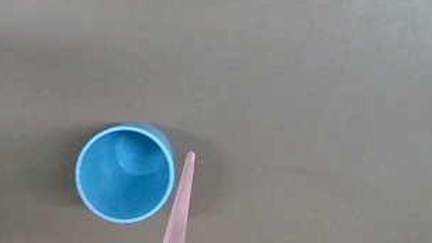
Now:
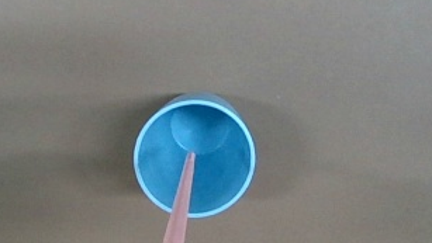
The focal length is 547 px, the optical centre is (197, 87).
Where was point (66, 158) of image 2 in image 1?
[22, 170]
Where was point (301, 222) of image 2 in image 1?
[220, 240]
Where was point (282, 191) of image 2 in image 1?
[204, 212]
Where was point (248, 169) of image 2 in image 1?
[167, 186]
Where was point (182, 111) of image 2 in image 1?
[124, 137]
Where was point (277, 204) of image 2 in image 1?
[200, 223]
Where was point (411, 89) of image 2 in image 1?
[317, 132]
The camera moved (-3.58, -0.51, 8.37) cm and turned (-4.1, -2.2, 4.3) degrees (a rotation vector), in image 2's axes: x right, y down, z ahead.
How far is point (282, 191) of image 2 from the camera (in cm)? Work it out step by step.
In image 1: (204, 212)
Lens distortion: small
Without the rotation = (204, 212) rotated by (4.1, 2.2, -4.3) degrees = (233, 170)
Parallax in x = 233 - 282 = -49 px
Pixels from centre = 233 - 197 = 36 px
Depth = (focal length * move right - pixels from centre * move ahead) / parallax = (547 * (-3.58) - 36 * 8.37) / (-49) = (-1958.26 - 301.32) / (-49) = -2259.58 / (-49) = 46.1 cm
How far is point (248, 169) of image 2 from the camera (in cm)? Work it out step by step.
In image 1: (167, 186)
Lens distortion: small
Without the rotation = (167, 186) rotated by (4.1, 2.2, -4.3) degrees = (194, 147)
Parallax in x = 194 - 248 = -54 px
Pixels from centre = 194 - 197 = -3 px
Depth = (focal length * move right - pixels from centre * move ahead) / parallax = (547 * (-3.58) - (-3) * 8.37) / (-54) = (-1958.26 - (-25.11)) / (-54) = -1933.15 / (-54) = 35.8 cm
